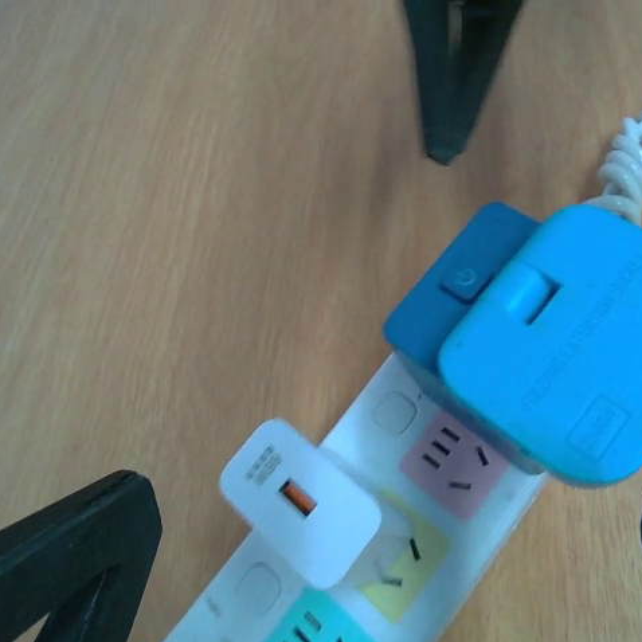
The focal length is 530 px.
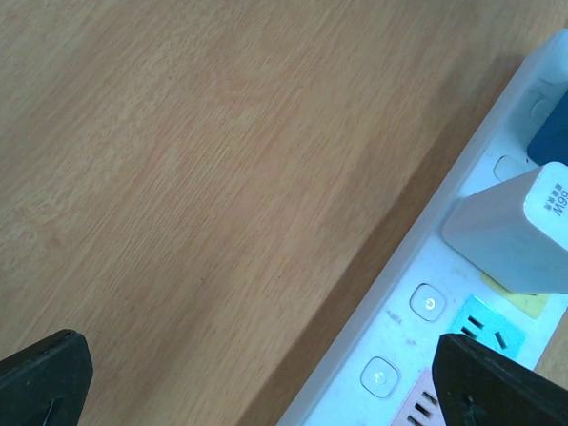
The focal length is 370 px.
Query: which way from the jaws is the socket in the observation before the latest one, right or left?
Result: right
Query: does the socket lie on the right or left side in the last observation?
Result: right
